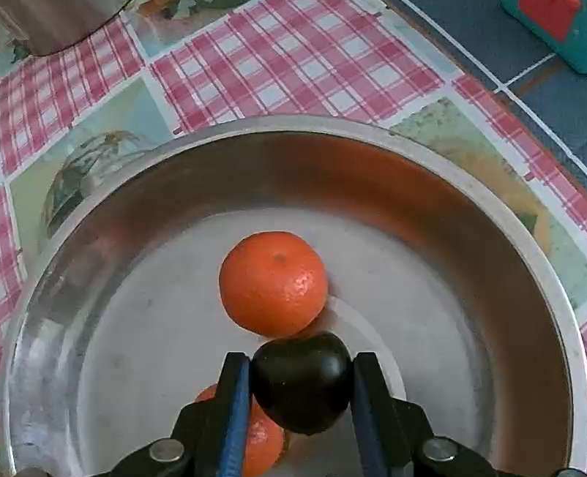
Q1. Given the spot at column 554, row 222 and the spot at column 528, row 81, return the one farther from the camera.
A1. The spot at column 528, row 81

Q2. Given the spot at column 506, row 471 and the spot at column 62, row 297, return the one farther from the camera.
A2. The spot at column 62, row 297

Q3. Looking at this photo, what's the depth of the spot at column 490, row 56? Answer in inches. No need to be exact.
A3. Approximately 8 inches

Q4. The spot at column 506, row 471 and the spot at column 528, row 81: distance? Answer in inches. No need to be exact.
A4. Approximately 7 inches

